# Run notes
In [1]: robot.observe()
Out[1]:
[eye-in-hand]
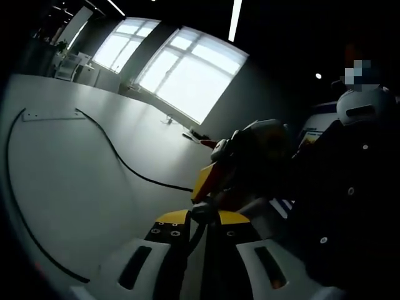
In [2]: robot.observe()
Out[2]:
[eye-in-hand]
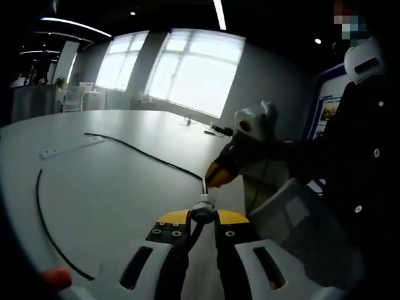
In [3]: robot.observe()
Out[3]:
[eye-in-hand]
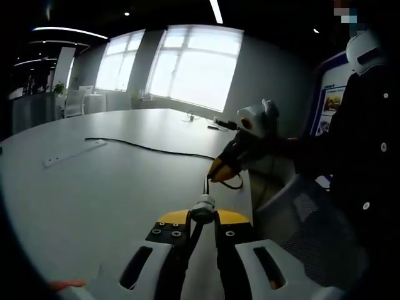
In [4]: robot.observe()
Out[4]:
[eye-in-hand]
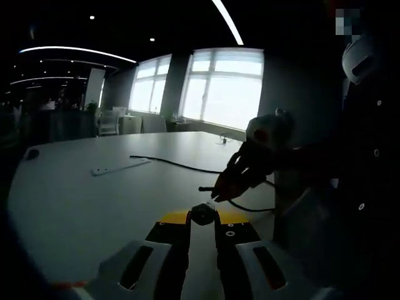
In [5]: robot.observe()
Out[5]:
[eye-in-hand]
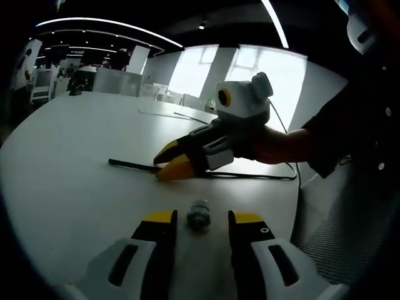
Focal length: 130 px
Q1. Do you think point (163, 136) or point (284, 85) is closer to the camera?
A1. point (163, 136)

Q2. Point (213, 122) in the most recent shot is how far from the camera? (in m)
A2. 0.22

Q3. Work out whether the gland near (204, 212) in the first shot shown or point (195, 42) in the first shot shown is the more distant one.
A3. point (195, 42) in the first shot shown

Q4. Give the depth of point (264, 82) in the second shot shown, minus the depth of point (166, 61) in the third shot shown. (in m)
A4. -0.40

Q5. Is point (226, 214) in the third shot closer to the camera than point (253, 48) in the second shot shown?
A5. Yes

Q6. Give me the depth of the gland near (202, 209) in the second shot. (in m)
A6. 0.11

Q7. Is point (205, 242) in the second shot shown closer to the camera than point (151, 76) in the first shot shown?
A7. Yes

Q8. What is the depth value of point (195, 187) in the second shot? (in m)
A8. 0.39

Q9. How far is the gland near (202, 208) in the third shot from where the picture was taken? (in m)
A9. 0.11

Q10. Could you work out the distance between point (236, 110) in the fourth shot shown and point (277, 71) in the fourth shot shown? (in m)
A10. 1.18

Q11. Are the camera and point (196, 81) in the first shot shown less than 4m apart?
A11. Yes

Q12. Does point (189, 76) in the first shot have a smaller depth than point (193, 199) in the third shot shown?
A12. No

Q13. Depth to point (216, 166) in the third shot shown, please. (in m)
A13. 0.28

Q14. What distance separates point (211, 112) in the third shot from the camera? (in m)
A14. 2.35

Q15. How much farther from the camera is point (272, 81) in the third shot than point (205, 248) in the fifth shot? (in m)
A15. 1.74

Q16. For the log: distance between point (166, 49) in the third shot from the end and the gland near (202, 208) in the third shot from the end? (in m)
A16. 3.26

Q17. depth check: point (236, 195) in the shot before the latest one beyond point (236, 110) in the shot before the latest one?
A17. No

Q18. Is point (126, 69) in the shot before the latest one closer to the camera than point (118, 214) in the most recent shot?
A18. No

